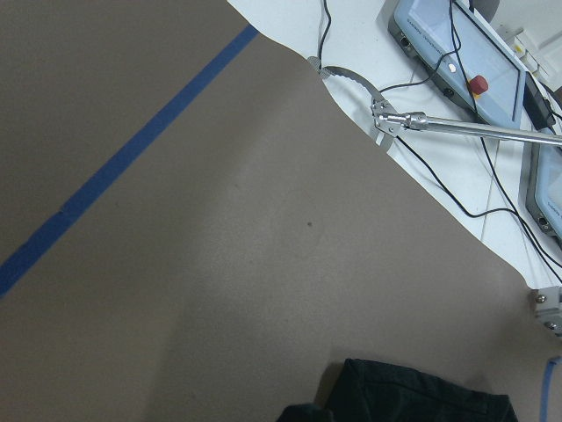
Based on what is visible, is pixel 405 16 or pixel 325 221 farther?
pixel 405 16

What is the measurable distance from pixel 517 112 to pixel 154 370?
2.464ft

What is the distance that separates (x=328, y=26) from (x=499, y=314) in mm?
421

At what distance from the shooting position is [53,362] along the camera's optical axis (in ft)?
0.61

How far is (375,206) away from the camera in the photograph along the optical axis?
33.6 cm

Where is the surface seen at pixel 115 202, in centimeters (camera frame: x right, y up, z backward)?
(-9.2, 0.6, -22.5)

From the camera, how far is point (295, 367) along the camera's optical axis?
24.9 cm

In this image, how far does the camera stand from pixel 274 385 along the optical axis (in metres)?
0.24

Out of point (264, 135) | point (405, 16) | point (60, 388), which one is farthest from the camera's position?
point (405, 16)

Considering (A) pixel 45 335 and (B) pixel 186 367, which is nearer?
(A) pixel 45 335

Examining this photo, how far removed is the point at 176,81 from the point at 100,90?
51 millimetres

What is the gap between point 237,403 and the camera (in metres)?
0.22

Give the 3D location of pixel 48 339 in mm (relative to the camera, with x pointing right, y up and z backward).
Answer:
(-107, -58, -188)

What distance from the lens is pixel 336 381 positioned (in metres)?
0.26

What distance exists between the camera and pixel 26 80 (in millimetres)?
222

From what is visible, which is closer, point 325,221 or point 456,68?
point 325,221

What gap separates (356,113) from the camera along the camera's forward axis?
20.99 inches

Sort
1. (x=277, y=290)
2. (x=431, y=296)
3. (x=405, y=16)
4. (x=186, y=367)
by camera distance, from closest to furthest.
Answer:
(x=186, y=367), (x=277, y=290), (x=431, y=296), (x=405, y=16)

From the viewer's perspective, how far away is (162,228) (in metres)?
0.23

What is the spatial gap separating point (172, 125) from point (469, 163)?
0.53m

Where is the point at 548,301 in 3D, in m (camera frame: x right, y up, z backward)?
(0.255, -0.084, -0.389)

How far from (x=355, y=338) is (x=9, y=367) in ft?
0.66

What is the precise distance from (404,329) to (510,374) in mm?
128
